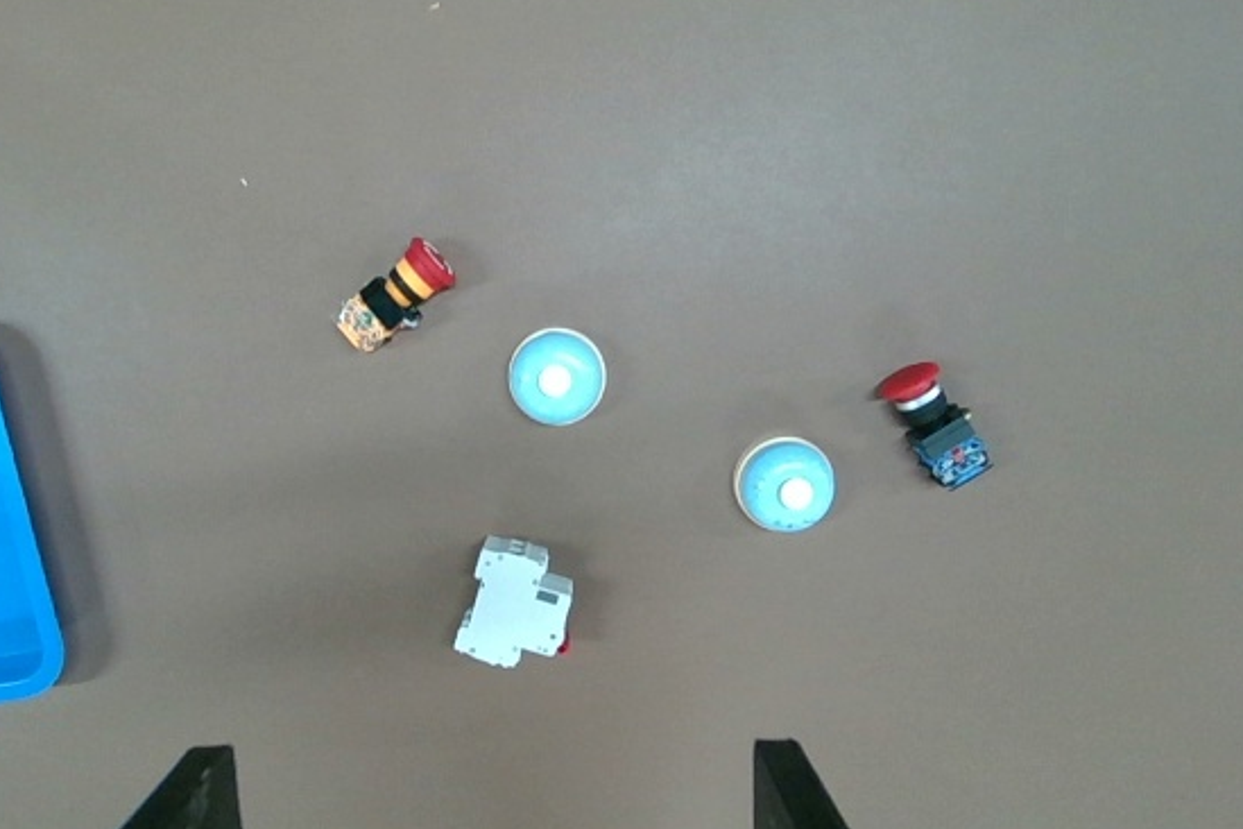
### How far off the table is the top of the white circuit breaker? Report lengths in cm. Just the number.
3.5

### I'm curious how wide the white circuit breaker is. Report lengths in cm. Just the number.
5.9

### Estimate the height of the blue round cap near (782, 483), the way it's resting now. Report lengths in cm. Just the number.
3.9

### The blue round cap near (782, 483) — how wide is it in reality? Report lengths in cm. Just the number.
6.2

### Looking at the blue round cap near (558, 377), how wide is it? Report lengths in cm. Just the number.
6.0

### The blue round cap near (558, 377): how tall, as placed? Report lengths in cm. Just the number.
3.7

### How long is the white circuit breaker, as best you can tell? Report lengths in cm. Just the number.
8.4

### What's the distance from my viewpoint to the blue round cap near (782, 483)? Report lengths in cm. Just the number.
55.2

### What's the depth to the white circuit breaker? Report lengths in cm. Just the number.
57.6

